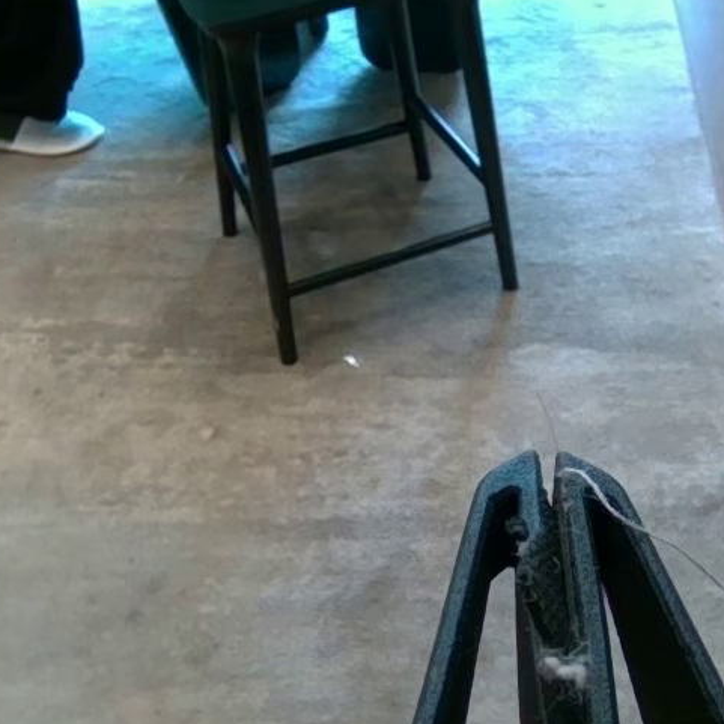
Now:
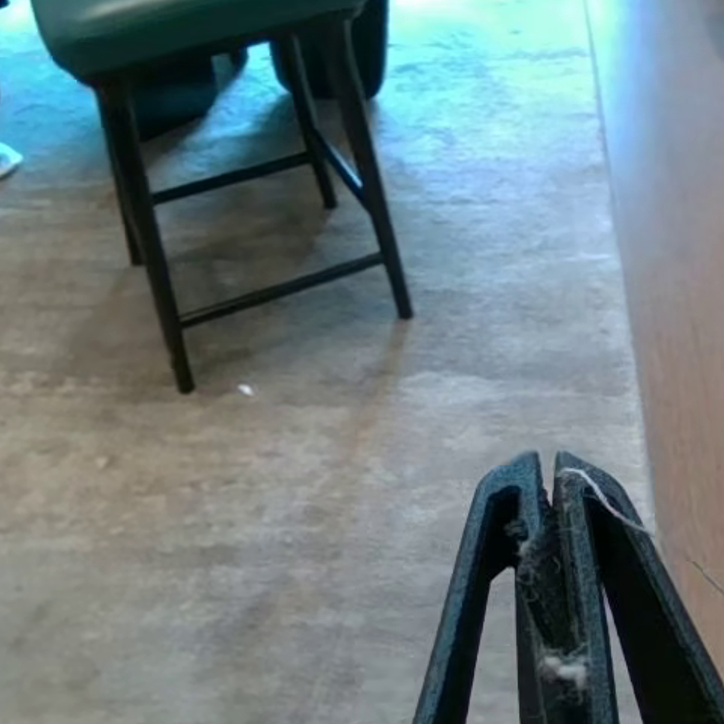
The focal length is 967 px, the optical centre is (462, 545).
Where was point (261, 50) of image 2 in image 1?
[342, 20]
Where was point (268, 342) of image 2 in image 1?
[371, 313]
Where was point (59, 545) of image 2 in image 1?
[169, 517]
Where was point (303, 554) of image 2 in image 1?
[423, 527]
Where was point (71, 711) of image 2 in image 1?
[193, 685]
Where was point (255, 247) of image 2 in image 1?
[349, 219]
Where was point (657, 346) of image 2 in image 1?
out of view
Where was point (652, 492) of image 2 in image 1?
out of view
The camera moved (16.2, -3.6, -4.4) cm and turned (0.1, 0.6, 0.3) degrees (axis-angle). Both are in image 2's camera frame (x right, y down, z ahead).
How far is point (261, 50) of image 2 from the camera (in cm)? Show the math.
Match in image 1: (342, 20)
Lens distortion: small
With the camera's turn undone = (342, 20) rotated by (-0.1, -0.6, -0.3) degrees = (329, 22)
Shift in x = 329 - 261 = 68 px
Pixels from centre = 329 - 462 = -133 px
Depth = (focal length × move right - pixels from centre × move ahead) / shift = (967 × 16.2 - (-133) × (-4.4)) / 68 = (15665.4 - 585.2) / 68 = 15080.2 / 68 = 221.8 cm
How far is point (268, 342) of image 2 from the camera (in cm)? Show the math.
Match in image 1: (371, 313)
Lens distortion: small
With the camera's turn undone = (371, 313) rotated by (-0.1, -0.6, -0.3) degrees = (360, 315)
Shift in x = 360 - 268 = 92 px
Pixels from centre = 360 - 462 = -102 px
Depth = (focal length × move right - pixels from centre × move ahead) / shift = (967 × 16.2 - (-102) × (-4.4)) / 92 = (15665.4 - 448.8) / 92 = 15216.6 / 92 = 165.4 cm
